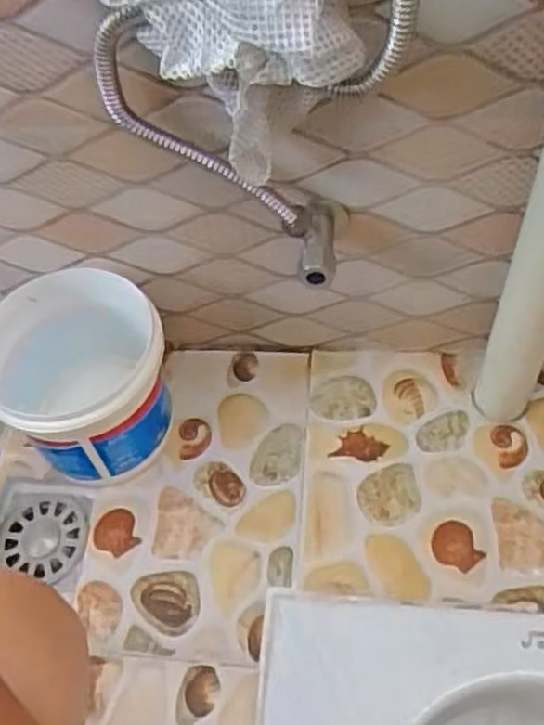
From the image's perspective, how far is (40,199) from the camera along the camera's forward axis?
62.3 cm

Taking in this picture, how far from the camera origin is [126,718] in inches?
23.98

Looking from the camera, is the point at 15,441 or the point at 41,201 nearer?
the point at 41,201

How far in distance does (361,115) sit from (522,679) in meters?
0.450

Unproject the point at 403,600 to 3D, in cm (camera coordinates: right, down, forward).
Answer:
(10.8, 19.4, 63.5)

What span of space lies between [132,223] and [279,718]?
41.6 cm

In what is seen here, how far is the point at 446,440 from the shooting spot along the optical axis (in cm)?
70.8

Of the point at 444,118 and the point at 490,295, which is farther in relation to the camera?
the point at 490,295

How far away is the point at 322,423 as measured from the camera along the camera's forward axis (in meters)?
0.727

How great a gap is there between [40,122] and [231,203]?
0.535ft

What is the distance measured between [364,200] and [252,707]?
408 mm

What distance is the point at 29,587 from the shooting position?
38.0cm

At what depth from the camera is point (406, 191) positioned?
0.580m

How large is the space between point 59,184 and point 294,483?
0.339 metres

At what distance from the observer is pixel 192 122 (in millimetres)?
540

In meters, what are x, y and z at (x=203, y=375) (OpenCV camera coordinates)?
(-0.071, 0.012, 0.777)

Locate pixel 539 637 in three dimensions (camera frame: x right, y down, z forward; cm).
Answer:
(21.2, 21.6, 61.4)

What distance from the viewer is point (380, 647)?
24.26 inches

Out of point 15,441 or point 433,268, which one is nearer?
point 433,268

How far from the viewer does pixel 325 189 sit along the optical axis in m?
0.585

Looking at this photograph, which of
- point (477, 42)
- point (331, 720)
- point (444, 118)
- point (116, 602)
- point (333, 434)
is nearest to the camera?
point (477, 42)

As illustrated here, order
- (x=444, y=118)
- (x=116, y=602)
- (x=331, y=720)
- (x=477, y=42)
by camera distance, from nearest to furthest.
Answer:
(x=477, y=42)
(x=444, y=118)
(x=331, y=720)
(x=116, y=602)

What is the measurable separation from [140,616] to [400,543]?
0.749ft
